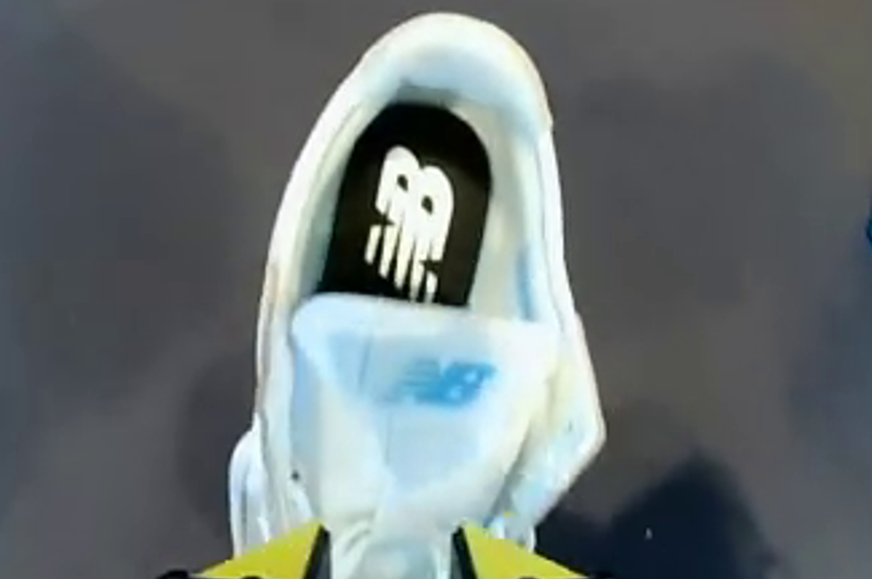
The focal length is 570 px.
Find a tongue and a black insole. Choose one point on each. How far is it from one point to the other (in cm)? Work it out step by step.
Tongue: pixel (417, 398), depth ≈ 15.1 cm
Black insole: pixel (393, 215), depth ≈ 22.3 cm
Gap in the image plane ≈ 6.3 cm
Depth gap = 22.3 − 15.1 = 7.2 cm
Straight-line distance = √(gap in the image plane² + depth gap²) = √(6.3² + 7.2²) = 9.6 cm
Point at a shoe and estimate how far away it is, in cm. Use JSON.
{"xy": [403, 277], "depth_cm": 22.6}
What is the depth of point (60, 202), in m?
0.237
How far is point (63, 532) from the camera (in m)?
0.234
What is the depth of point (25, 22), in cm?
23.5
